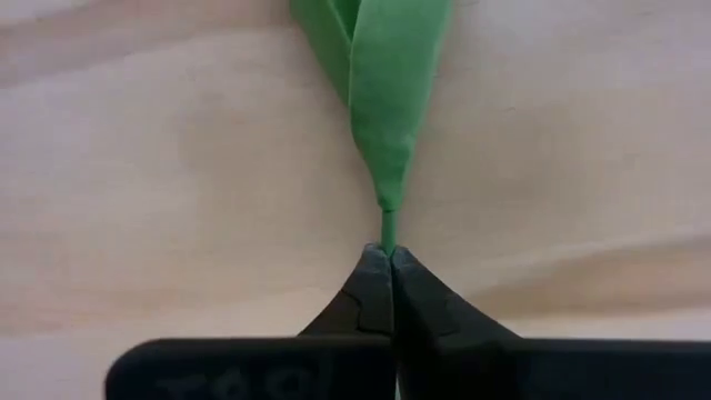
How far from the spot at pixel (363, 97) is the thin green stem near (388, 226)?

1.4 inches.

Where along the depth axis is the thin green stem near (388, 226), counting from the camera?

4.0 inches.

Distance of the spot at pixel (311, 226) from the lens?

4.1 inches.

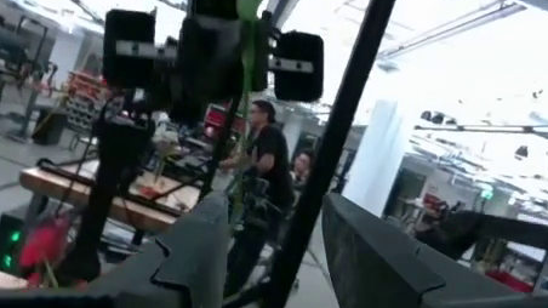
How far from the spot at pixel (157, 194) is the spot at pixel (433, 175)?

164.5 inches.

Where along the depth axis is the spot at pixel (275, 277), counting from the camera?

27.6 inches.

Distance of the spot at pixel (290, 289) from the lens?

27.9 inches.

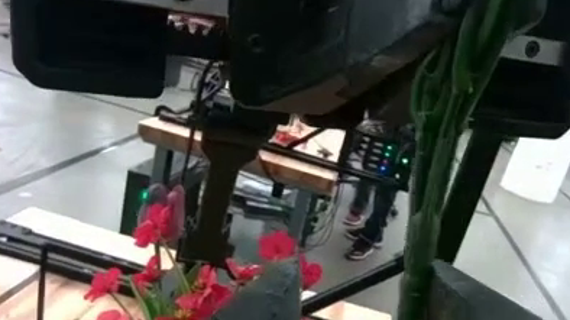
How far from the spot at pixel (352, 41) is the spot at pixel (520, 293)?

135.5 inches.

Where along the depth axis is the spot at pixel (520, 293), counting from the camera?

118.6 inches.

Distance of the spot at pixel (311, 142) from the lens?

82.2 inches.

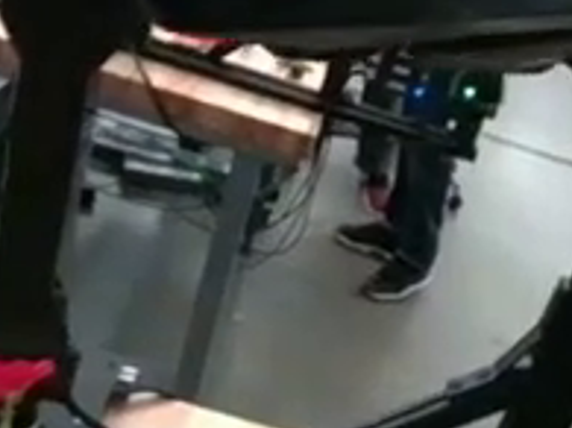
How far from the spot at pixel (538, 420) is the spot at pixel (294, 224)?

97.9 inches.

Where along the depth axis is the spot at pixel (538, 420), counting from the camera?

23.7 inches.

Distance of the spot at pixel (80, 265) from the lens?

99.1 inches.

